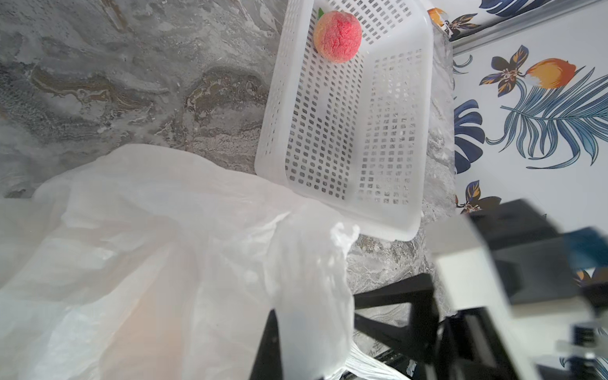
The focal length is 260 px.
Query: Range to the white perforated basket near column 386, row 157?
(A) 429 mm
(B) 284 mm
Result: (A)
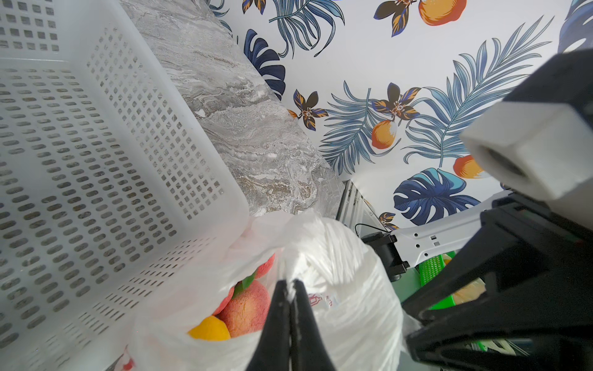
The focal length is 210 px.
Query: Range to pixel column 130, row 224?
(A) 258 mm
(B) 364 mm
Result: (A)
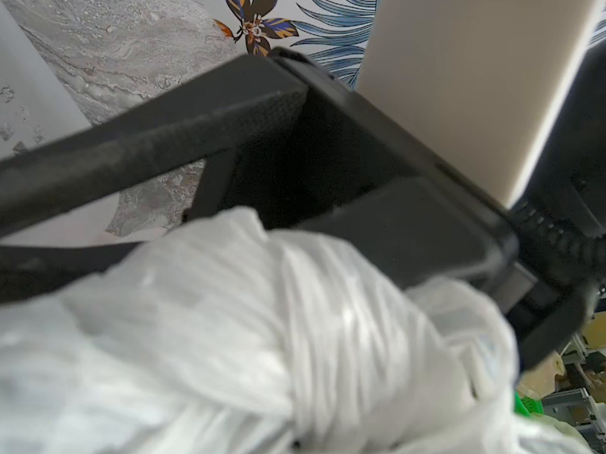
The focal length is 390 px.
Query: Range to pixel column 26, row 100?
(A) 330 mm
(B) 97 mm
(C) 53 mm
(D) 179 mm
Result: (D)
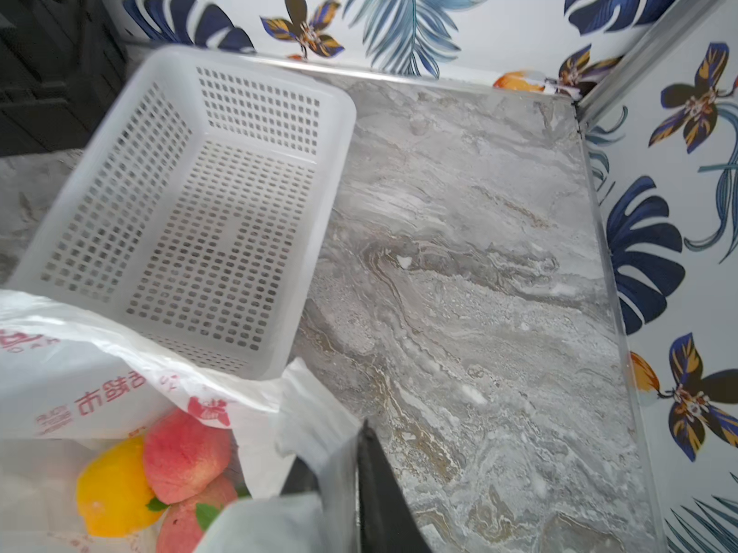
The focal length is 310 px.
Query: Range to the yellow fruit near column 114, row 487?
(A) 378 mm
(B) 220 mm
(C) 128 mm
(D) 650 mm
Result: (B)
